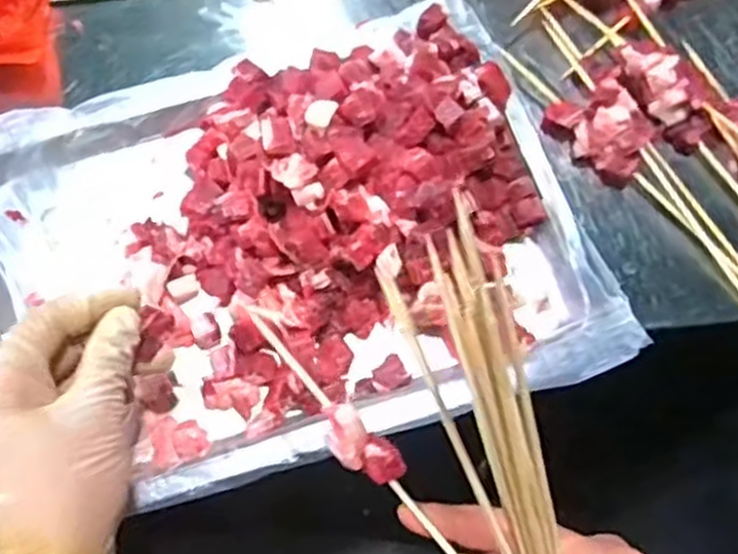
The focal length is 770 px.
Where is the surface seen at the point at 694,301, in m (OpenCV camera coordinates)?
(0.163, 0.014, 0.422)

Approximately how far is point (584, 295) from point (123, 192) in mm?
244

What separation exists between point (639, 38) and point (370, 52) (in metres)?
0.15

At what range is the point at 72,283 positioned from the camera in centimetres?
38.7

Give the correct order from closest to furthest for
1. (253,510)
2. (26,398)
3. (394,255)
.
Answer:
(26,398), (394,255), (253,510)

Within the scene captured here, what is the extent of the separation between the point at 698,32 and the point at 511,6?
0.348 ft

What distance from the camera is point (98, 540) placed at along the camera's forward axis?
0.873 feet

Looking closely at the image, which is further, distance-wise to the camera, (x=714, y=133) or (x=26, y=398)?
(x=714, y=133)

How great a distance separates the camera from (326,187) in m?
0.38

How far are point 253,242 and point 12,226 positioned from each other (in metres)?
0.13

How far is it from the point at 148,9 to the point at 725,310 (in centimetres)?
35.7

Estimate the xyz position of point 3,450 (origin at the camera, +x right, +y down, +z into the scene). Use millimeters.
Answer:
(-134, 63, 262)

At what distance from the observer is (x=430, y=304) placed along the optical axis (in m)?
0.38

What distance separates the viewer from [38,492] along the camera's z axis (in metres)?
0.26

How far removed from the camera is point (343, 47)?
426mm

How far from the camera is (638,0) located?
1.508 feet

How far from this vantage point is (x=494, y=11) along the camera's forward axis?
464 mm

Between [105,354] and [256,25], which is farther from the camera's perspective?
[256,25]

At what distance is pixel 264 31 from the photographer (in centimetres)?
43.9

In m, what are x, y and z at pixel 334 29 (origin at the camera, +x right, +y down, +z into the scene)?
(-0.023, -0.137, 0.435)

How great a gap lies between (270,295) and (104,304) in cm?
9.1

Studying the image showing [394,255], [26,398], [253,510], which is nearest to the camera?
[26,398]
